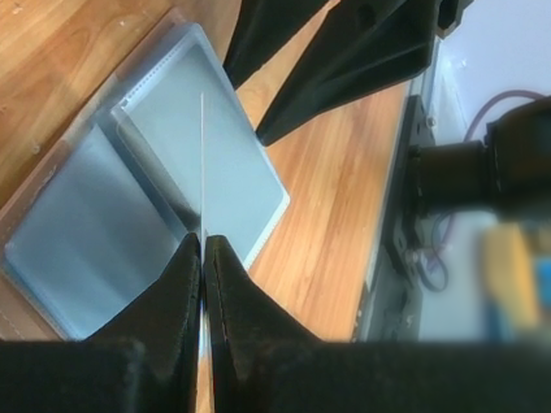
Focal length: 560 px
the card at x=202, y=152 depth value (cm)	21.8
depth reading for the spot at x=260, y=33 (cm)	24.0
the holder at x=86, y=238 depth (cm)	17.0
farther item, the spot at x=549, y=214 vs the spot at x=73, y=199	spot at x=549, y=214
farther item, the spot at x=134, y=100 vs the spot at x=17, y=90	spot at x=134, y=100
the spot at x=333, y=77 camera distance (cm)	22.9
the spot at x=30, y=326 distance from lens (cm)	15.3
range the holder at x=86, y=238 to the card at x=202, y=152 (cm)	6.5
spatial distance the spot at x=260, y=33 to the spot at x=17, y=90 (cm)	11.2
